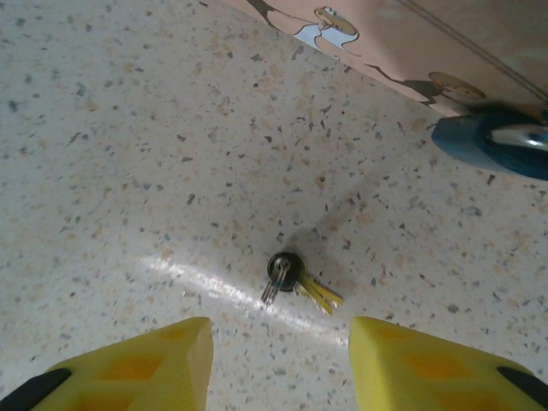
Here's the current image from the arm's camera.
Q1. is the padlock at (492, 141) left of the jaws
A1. No.

